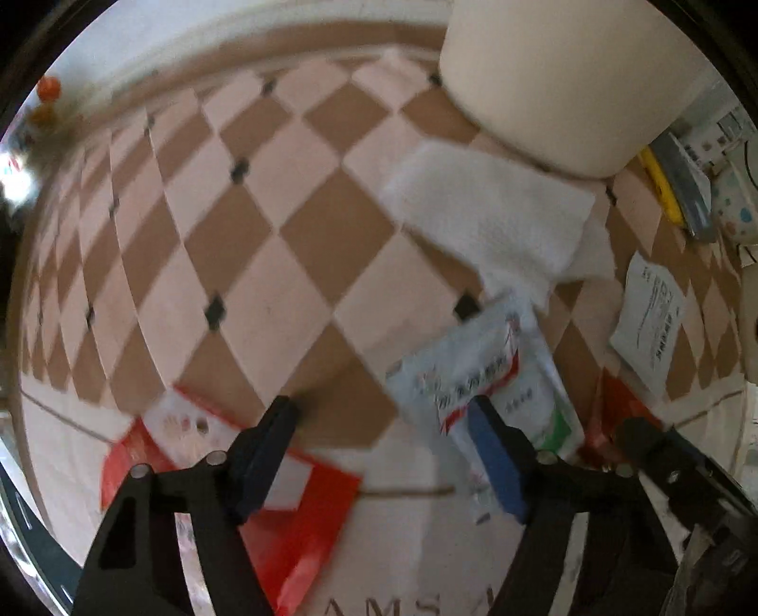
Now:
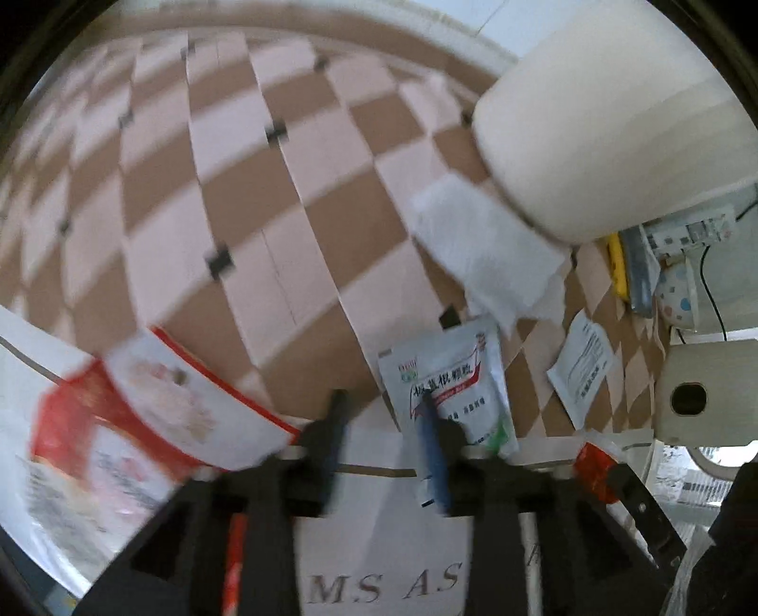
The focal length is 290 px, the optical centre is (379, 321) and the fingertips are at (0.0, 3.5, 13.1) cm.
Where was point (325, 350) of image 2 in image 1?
[330, 377]
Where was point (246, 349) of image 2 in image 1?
[254, 390]
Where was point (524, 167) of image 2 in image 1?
[511, 106]
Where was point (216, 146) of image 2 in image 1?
[190, 203]
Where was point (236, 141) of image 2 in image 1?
[206, 192]
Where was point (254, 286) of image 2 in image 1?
[249, 326]
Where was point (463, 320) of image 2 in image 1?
[483, 305]
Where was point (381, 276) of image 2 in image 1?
[374, 280]
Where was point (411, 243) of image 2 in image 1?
[402, 234]
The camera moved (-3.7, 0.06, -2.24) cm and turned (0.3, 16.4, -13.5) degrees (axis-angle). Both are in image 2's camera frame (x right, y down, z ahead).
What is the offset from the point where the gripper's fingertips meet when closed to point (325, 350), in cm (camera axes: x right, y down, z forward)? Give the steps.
In image 1: (330, 377)
Lens distortion: small
Corrected for the turn = (330, 377) rotated by (-0.3, -16.4, 13.5) degrees = (224, 360)
Parallax in x = 224 - 325 = -101 px
Pixels from centre = 224 - 379 = -155 px
Depth = (focal length * move right - pixels from centre * move ahead) / parallax = (290 * (-3.7) - (-155) * (-2.24)) / (-101) = (-1073 - 347.2) / (-101) = -1420.2 / (-101) = 14.1 cm
Right of the camera = (x - centre x) * depth / focal length = (325 - 379) * 14.1 / 290 = -2.6 cm
Down from the camera = (y - centre y) * depth / focal length = (350 - 321) * 14.1 / 290 = 1.4 cm
Offset = (right, down, depth) - fingertips = (-2.6, 1.4, 14.1) - (0.0, 3.5, 13.1) = (-2.6, -2.1, 1.0) cm
Is that point where the fingertips would close? no
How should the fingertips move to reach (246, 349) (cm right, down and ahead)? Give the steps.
In image 1: (254, 390)
Lens distortion: small
Corrected for the turn = (254, 390) rotated by (-0.3, -16.4, 13.5) degrees = (122, 357)
Parallax in x = 122 - 246 = -124 px
Pixels from centre = 122 - 379 = -257 px
Depth = (focal length * move right - pixels from centre * move ahead) / parallax = (290 * (-3.7) - (-257) * (-2.24)) / (-124) = (-1073 - 575.68) / (-124) = -1648.68 / (-124) = 13.3 cm
Right of the camera ≈ -6.6 cm
Down from the camera ≈ 1.4 cm
Offset = (right, down, depth) - fingertips = (-6.6, 1.4, 13.3) - (0.0, 3.5, 13.1) = (-6.6, -2.1, 0.2) cm
Is that point where the fingertips would close? no
